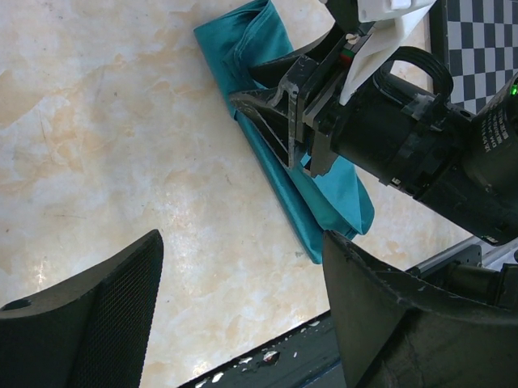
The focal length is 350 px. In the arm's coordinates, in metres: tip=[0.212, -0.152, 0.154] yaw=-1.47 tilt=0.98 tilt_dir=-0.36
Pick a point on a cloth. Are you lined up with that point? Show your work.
Cloth: at (243, 40)
Where the gripper would land, going straight down: (138, 214)
Offset right in the picture ≈ 0.074 m
Offset up in the picture ≈ 0.139 m
Picture right, in the arm's axes = (cos(yaw), sin(yaw)) = (cos(-1.47), sin(-1.47)) = (0.101, -0.995)
Picture up, in the arm's axes = (-sin(yaw), cos(yaw)) = (0.995, 0.101)
Move = offset right * picture right + offset up * picture up = 0.074 * (0.101, -0.995) + 0.139 * (0.995, 0.101) = (0.146, -0.060) m
New position = tip + move = (0.212, -0.152) + (0.146, -0.060) = (0.358, -0.212) m
Distance to move = sqrt(0.146^2 + (-0.060)^2) = 0.158 m
Lined up (within 0.02 m)? 0.158 >= 0.02, so no
